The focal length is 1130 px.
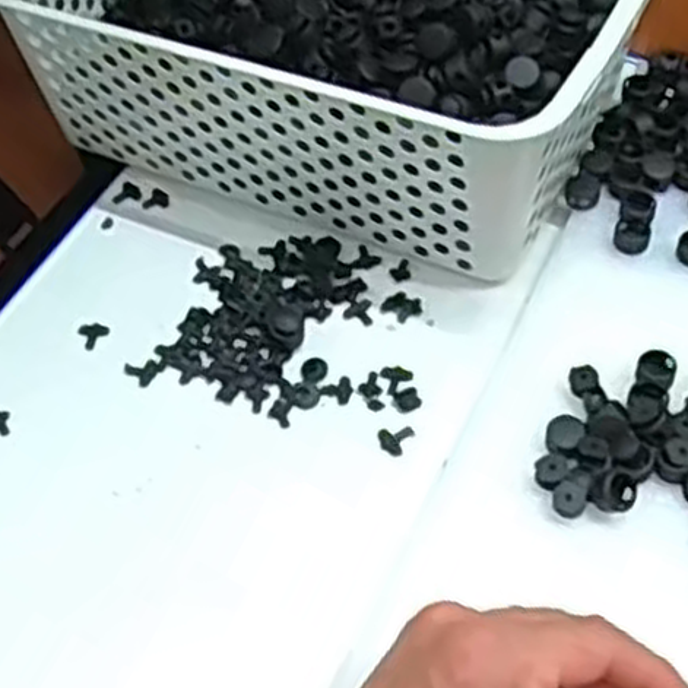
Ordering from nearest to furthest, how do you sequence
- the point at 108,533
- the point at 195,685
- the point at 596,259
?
the point at 195,685
the point at 108,533
the point at 596,259

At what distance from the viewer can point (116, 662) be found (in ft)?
1.48

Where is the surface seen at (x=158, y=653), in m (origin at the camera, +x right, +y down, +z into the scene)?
(-0.073, 0.122, 0.452)

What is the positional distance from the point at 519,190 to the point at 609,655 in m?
0.21

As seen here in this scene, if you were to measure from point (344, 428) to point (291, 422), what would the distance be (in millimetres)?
24

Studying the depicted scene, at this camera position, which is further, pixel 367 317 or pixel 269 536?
pixel 367 317

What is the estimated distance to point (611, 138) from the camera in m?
0.57

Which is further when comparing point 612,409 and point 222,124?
point 222,124

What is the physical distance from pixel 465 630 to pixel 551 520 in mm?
111

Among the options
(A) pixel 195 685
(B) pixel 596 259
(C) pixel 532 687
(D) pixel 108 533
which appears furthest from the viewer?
(B) pixel 596 259

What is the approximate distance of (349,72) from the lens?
0.53m

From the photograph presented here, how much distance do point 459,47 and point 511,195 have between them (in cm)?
8.0

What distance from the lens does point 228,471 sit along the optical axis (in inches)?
19.68

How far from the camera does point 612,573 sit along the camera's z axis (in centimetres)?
44.6

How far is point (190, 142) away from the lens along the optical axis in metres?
0.57

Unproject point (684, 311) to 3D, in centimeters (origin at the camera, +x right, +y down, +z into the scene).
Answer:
(15.5, -1.5, 51.1)

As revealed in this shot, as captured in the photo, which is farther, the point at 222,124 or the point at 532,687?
the point at 222,124

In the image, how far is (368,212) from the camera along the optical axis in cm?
54.3

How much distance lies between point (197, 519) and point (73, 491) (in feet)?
0.19

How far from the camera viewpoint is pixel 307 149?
525 millimetres

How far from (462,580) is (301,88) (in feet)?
0.72

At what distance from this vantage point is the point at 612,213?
548 millimetres

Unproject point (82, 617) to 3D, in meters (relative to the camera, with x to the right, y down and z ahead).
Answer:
(-0.107, 0.111, 0.465)
